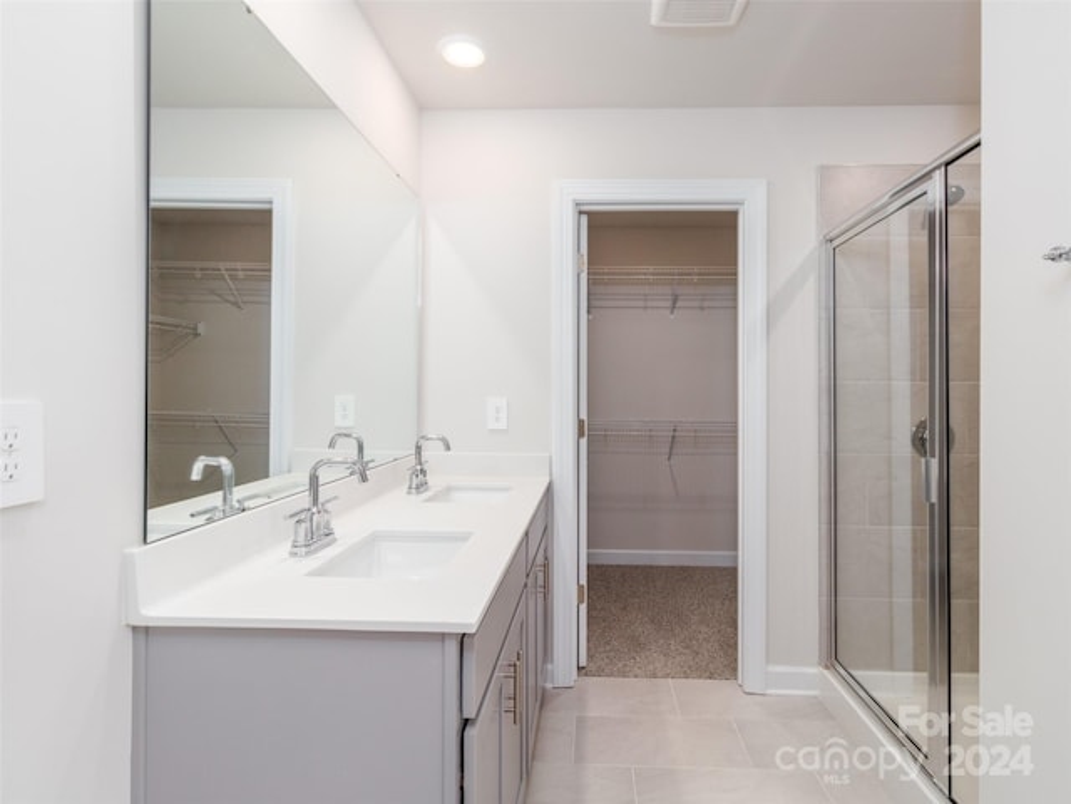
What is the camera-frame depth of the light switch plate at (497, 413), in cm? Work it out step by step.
Opposite edges: (497, 396), (497, 431)
True size across the line of sight: about 14.2 cm
Size in pixels = 431 - 396 = 35 px
Focal length: about 610 px
Depth = focal length * true size / size in pixels = 610 * 14.2 / 35 = 247.5 cm
